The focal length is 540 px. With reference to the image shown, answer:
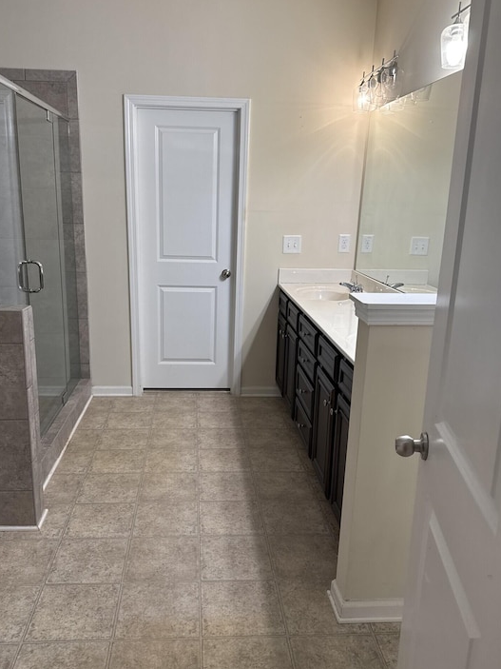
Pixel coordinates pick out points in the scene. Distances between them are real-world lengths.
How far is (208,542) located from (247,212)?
2.32 meters

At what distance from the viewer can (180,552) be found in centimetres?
228

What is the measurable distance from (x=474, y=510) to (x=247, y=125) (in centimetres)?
330

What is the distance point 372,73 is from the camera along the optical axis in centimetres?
354

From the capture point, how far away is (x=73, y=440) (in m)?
3.29

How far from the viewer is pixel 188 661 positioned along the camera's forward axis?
1.72m

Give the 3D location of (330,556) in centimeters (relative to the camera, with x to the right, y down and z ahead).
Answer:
(34, 94, 230)

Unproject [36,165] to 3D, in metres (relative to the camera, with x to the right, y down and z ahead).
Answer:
(-1.26, -0.99, 3.15)

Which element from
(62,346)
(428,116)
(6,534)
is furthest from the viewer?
(62,346)

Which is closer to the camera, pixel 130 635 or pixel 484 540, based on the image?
pixel 484 540

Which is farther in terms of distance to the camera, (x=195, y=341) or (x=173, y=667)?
(x=195, y=341)

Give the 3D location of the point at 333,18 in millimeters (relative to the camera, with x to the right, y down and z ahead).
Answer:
(539, -2066, 3600)

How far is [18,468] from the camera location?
2346mm

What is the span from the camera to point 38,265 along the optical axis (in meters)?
3.06

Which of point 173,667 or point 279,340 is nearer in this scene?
point 173,667

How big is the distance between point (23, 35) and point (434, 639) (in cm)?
387

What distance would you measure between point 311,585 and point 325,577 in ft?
0.29

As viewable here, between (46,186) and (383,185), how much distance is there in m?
2.10

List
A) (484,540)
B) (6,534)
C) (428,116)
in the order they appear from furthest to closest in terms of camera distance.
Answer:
(428,116)
(6,534)
(484,540)

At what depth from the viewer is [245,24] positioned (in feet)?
11.7

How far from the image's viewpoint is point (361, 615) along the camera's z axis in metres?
1.94

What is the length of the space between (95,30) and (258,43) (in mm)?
1049

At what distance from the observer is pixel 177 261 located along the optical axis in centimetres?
396
